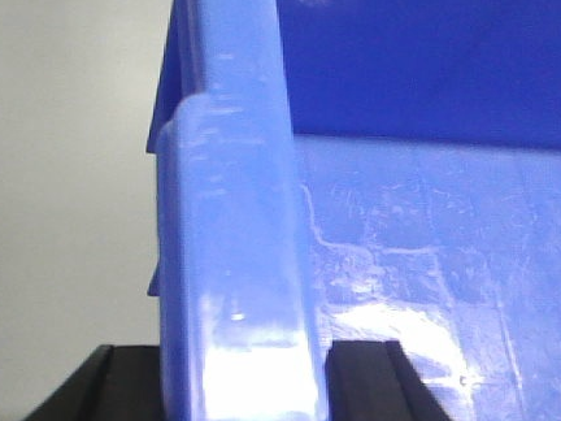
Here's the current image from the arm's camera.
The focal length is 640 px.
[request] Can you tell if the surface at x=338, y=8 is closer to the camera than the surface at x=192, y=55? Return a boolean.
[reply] False
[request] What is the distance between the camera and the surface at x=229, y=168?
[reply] 3.9 inches.
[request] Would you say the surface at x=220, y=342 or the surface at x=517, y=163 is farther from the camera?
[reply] The surface at x=517, y=163.
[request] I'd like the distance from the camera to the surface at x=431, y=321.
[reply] 12.0 inches.
